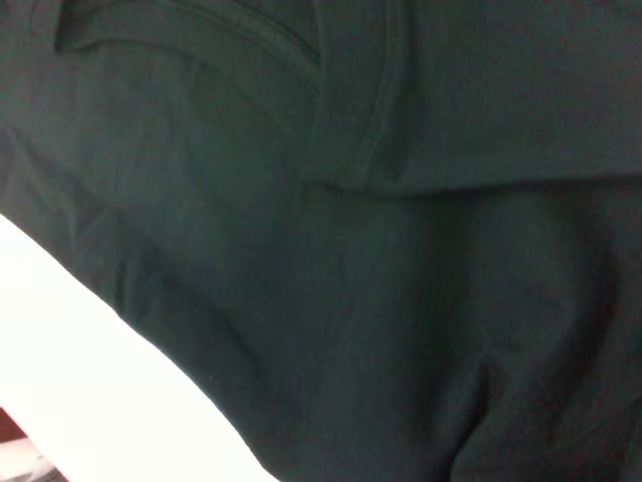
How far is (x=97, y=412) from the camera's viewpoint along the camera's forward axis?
28.7cm

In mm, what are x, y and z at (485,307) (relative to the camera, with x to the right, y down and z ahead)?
(53, 22, 204)

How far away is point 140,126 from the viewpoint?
28.0cm

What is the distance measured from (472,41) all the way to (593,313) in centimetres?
9.9

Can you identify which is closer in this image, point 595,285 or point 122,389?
point 595,285

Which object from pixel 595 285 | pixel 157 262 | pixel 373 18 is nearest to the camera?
pixel 595 285

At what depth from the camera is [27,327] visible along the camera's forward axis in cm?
31.4

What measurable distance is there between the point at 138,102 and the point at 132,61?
0.02 m

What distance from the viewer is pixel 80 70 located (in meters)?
0.30

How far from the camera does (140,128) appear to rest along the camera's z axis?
11.03 inches

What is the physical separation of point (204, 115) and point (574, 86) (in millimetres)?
149

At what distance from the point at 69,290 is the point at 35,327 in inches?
1.24

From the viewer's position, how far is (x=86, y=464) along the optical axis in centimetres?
28.9

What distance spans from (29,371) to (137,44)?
172 mm

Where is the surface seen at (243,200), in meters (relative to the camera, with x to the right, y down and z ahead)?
(-0.035, -0.018, 0.251)

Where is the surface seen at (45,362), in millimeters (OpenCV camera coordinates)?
(-141, 60, 307)

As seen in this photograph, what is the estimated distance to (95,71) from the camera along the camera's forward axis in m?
0.30

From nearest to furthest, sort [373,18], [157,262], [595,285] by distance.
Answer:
[595,285]
[373,18]
[157,262]

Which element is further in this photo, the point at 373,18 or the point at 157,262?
the point at 157,262

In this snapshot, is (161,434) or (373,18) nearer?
(373,18)

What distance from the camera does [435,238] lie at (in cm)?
21.5

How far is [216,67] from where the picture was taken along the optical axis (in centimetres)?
26.3

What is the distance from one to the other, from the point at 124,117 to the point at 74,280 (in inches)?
3.25
